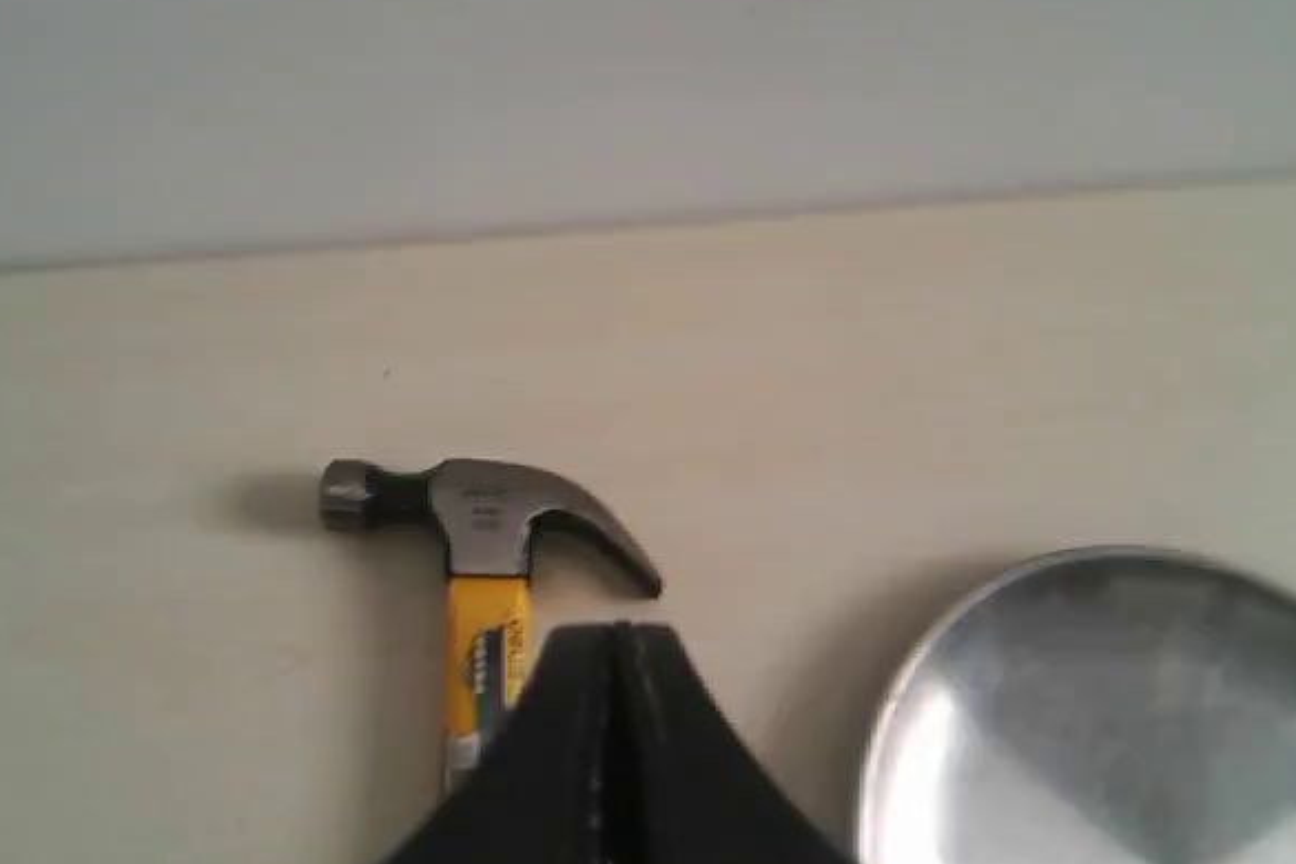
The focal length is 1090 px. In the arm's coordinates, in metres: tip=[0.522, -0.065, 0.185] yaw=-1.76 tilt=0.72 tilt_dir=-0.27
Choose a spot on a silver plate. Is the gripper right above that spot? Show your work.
Silver plate: at (1093, 783)
Spot straight below the gripper: (561, 775)
Error right in the image: about 0.155 m
Error up in the image: about -0.001 m
Image right, in the arm's axes = (cos(yaw), sin(yaw)) = (cos(-1.76), sin(-1.76)) = (-0.188, -0.982)
Image up, in the arm's axes = (-sin(yaw), cos(yaw)) = (0.982, -0.188)
Move = error right * image right + error up * image up = 0.155 * (-0.188, -0.982) + (-0.001) * (0.982, -0.188) = (-0.030, -0.152) m
Target = tip + move = (0.522, -0.065) + (-0.030, -0.152) = (0.492, -0.217) m
Distance to move = sqrt((-0.030)^2 + (-0.152)^2) = 0.155 m
Lined up (within 0.02 m)? 0.155 >= 0.02, so no
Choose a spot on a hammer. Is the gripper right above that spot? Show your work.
Hammer: at (488, 508)
Spot straight below the gripper: (561, 775)
Error right in the image: about -0.023 m
Error up in the image: about 0.074 m
Image right, in the arm's axes = (cos(yaw), sin(yaw)) = (cos(-1.76), sin(-1.76)) = (-0.188, -0.982)
Image up, in the arm's axes = (-sin(yaw), cos(yaw)) = (0.982, -0.188)
Move = error right * image right + error up * image up = -0.023 * (-0.188, -0.982) + 0.074 * (0.982, -0.188) = (0.077, 0.009) m
Target = tip + move = (0.522, -0.065) + (0.077, 0.009) = (0.599, -0.056) m
Distance to move = sqrt(0.077^2 + 0.009^2) = 0.078 m
Lined up (within 0.02 m)? 0.078 >= 0.02, so no
